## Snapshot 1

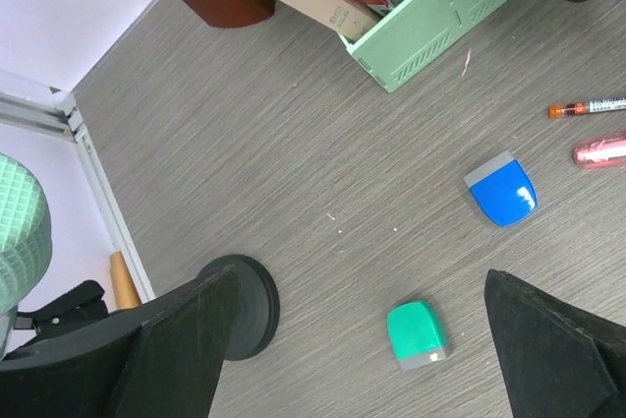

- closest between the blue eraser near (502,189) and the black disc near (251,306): the blue eraser
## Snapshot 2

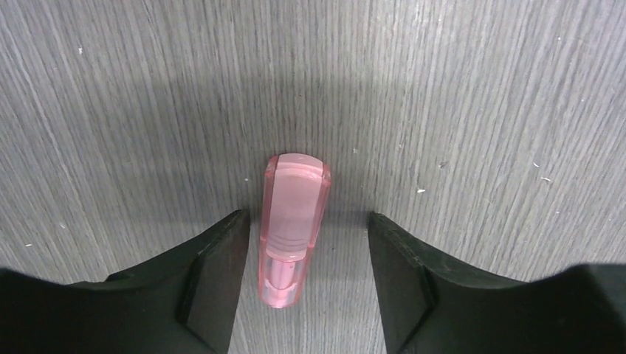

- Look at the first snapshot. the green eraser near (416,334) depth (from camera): 35.2 centimeters
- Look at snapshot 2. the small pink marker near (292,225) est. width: 2.5 centimeters
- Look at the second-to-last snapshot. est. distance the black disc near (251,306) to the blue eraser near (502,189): 26.6 centimeters
